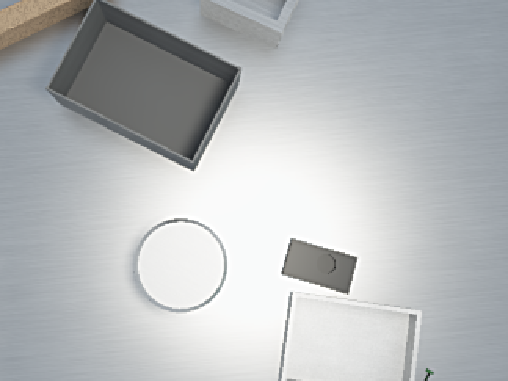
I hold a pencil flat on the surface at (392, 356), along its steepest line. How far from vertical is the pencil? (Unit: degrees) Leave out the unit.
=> 90
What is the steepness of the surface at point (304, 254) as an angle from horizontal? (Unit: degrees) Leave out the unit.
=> 0
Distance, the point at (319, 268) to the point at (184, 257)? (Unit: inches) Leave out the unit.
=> 5.0
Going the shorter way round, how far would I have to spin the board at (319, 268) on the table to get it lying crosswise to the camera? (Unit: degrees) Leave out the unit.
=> 16
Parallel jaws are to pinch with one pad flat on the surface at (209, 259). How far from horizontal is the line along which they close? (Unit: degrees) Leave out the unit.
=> 90
